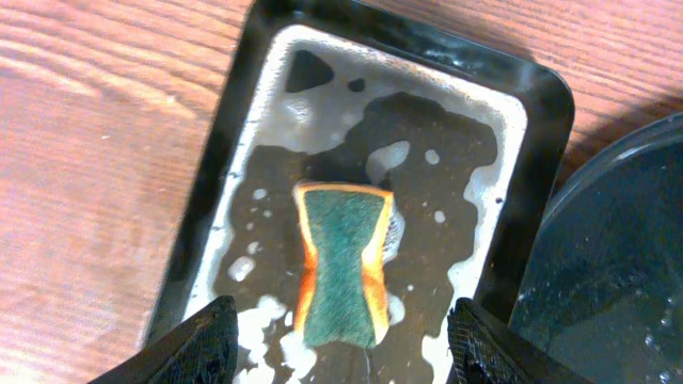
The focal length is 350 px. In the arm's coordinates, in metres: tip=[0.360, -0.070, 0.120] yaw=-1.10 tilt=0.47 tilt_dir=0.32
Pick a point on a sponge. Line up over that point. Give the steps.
Sponge: pixel (345, 209)
Going straight down, the gripper lands at: (329, 254)
Error right in the picture ≈ 0.009 m
Error up in the picture ≈ 0.026 m
Picture right, in the arm's axes = (cos(yaw), sin(yaw)) = (cos(-1.10), sin(-1.10)) = (0.454, -0.891)
Picture up, in the arm's axes = (-sin(yaw), cos(yaw)) = (0.891, 0.454)
Move = error right × picture right + error up × picture up = 0.009 × (0.454, -0.891) + 0.026 × (0.891, 0.454) = (0.027, 0.004) m
Target = tip + move = (0.360, -0.070) + (0.027, 0.004) = (0.387, -0.066) m
Length of the move = √(0.027² + 0.004²) = 0.027 m
Lined up before moving (within 0.02 m)? 0.027 ≥ 0.02, so no
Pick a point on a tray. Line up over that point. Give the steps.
Tray: pixel (368, 100)
Going straight down, the gripper lands at: (329, 254)
Error right in the picture ≈ 0.025 m
Error up in the picture ≈ 0.094 m
Picture right, in the arm's axes = (cos(yaw), sin(yaw)) = (cos(-1.10), sin(-1.10)) = (0.454, -0.891)
Picture up, in the arm's axes = (-sin(yaw), cos(yaw)) = (0.891, 0.454)
Move = error right × picture right + error up × picture up = 0.025 × (0.454, -0.891) + 0.094 × (0.891, 0.454) = (0.095, 0.020) m
Target = tip + move = (0.360, -0.070) + (0.095, 0.020) = (0.455, -0.050) m
Length of the move = √(0.095² + 0.020²) = 0.097 m
Lined up before moving (within 0.02 m)? 0.097 ≥ 0.02, so no
